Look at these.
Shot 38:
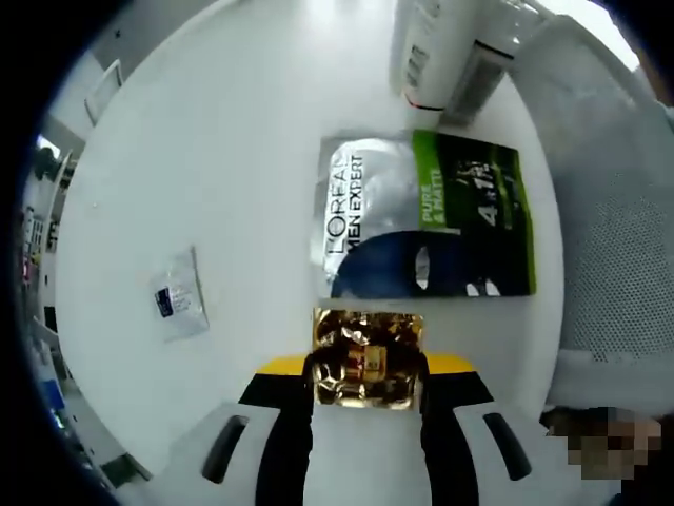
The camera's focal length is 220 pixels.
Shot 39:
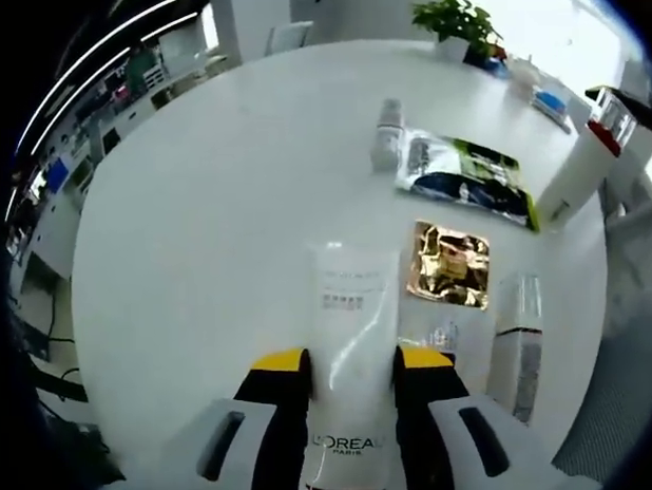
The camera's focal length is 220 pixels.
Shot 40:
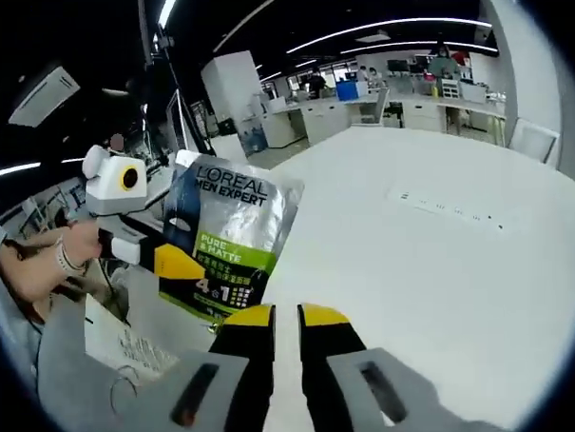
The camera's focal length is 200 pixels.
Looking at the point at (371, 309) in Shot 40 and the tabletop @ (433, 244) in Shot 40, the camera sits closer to the point at (371, 309) in Shot 40.
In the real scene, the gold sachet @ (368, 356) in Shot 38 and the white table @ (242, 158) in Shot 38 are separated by 163 millimetres, point to point.
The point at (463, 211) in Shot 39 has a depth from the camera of 164 millimetres.
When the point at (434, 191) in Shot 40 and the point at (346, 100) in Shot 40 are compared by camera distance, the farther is the point at (346, 100) in Shot 40.
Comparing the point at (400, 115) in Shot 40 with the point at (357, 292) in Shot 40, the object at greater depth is the point at (400, 115) in Shot 40.
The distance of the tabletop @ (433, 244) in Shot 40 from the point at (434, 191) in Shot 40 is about 165 millimetres.
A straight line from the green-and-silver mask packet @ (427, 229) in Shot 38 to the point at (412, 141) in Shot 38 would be 64 millimetres long.
